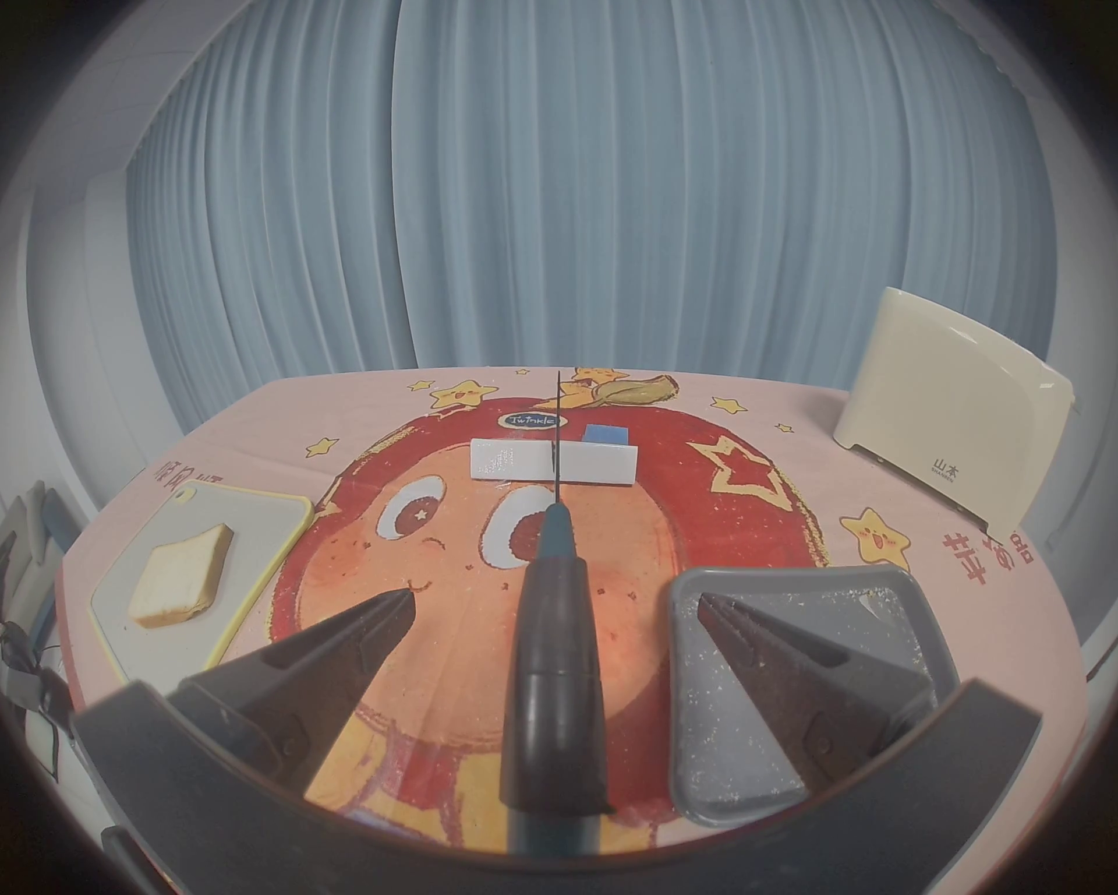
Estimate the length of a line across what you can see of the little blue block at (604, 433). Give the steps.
Real size ≈ 3.9 cm
Opposite edges: (584, 432), (628, 436)
Size in the image = √((628 - 584)² + (436 - 432)²) = 44 px
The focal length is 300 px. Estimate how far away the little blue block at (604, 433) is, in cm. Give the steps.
Distance from the camera = focal length · real size / size in the image = 300 · 3.9 / 44 = 26.6 cm
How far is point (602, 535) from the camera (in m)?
0.170
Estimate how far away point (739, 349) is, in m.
0.788
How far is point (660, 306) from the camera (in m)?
0.776
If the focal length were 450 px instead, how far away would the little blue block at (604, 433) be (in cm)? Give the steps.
Distance from the camera = focal length · real size / size in the image = 450 · 3.9 / 44 = 39.9 cm
